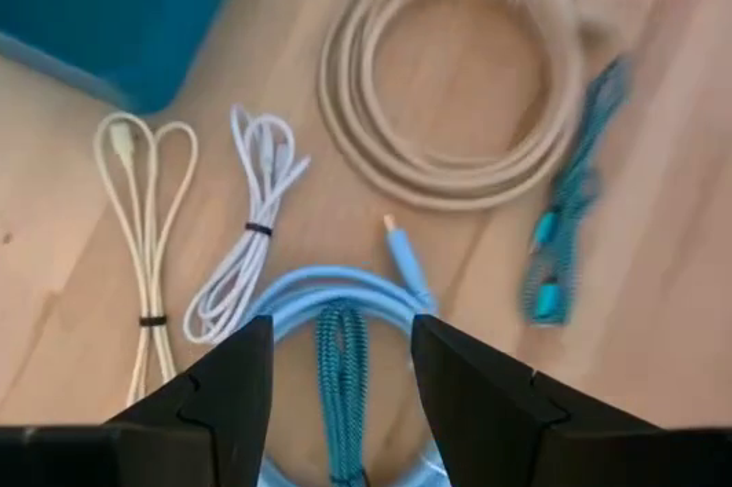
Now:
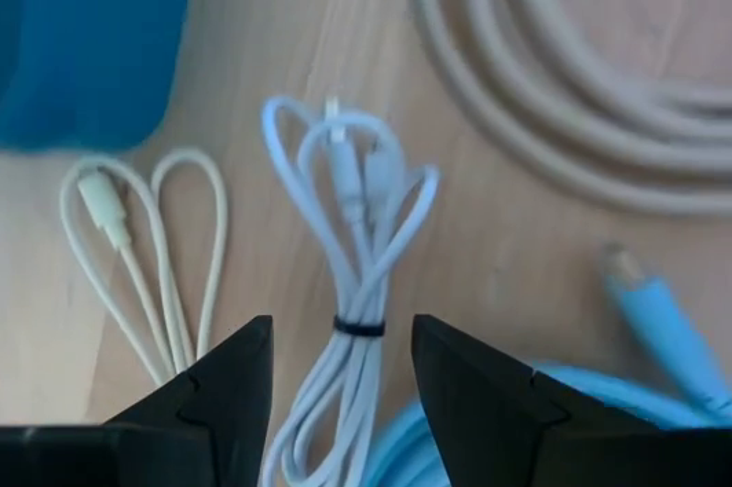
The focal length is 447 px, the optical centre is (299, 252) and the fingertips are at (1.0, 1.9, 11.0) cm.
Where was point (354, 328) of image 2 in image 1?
[256, 226]
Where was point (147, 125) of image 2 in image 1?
[163, 102]
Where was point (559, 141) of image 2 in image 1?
[370, 160]
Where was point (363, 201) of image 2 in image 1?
[273, 164]
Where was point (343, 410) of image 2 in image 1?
[239, 277]
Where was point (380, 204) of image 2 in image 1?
[281, 167]
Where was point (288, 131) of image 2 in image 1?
[241, 123]
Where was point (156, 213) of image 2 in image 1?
[154, 153]
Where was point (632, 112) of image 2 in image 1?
[404, 155]
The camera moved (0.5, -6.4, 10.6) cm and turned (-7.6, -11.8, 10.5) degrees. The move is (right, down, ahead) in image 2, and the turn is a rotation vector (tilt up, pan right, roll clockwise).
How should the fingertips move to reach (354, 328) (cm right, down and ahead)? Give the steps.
Same point in image 1: (256, 226)
Lens distortion: small
Corrected for the turn = (256, 226) rotated by (7.6, 11.8, -10.5) degrees = (338, 166)
Disparity in y = 166 - 328 = -162 px
Pixels from centre = 166 - 252 = -86 px
Depth = (focal length × move down - pixels from centre × move ahead) / disparity = (447 × (-6.4) - (-86) × 10.6) / (-162) = (-2860.8 - (-911.6)) / (-162) = -1949.2 / (-162) = 12.0 cm
Right of the camera = (x - centre x) × depth / focal length = (354 - 299) × 12.0 / 447 = 1.5 cm
Down from the camera = (y - centre y) × depth / focal length = (328 - 252) × 12.0 / 447 = 2.0 cm
From the fingertips = (right, down, depth) - fingertips = (1.5, 2.0, 12.0) - (1.0, 1.9, 11.0) = (0.5, 0.1, 1.0) cm
Would closing now pinch that exact spot? maybe
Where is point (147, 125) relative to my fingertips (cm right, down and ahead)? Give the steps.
Same point in image 1: (163, 102)
Lens distortion: small
Corrected for the turn = (163, 102) rotated by (7.6, 11.8, -10.5) degrees = (224, 61)
Disparity in x = 224 - 147 = 77 px
Pixels from centre = 224 - 299 = -75 px
Depth = (focal length × move right - pixels from centre × move ahead) / disparity = (447 × 0.5 - (-75) × 10.6) / 77 = (223.5 - (-795)) / 77 = 1018.5 / 77 = 13.2 cm
Right of the camera = (x - centre x) × depth / focal length = (147 - 299) × 13.2 / 447 = -4.5 cm
Down from the camera = (y - centre y) × depth / focal length = (125 - 252) × 13.2 / 447 = -3.8 cm
From the fingertips = (right, down, depth) - fingertips = (-4.5, -3.8, 13.2) - (1.0, 1.9, 11.0) = (-5.5, -5.7, 2.2) cm
Would closing now pinch that exact spot? no
